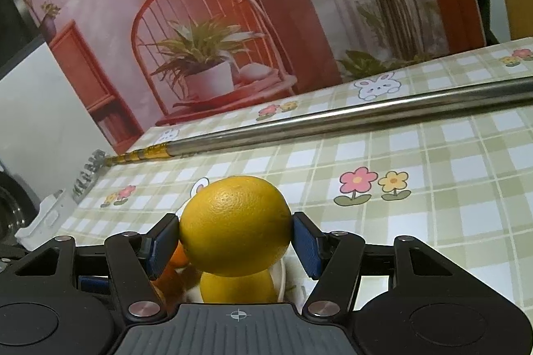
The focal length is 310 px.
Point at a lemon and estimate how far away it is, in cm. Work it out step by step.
Location: (236, 224)
Endpoints: (180, 226), (291, 226)
Apparent size = 291 - 180 = 111 px
True size ~ 4.4 cm
Depth = focal length * true size / apparent size = 310 * 4.4 / 111 = 12.3 cm
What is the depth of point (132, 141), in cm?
104.5
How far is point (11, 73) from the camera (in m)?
1.23
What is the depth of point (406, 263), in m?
0.07
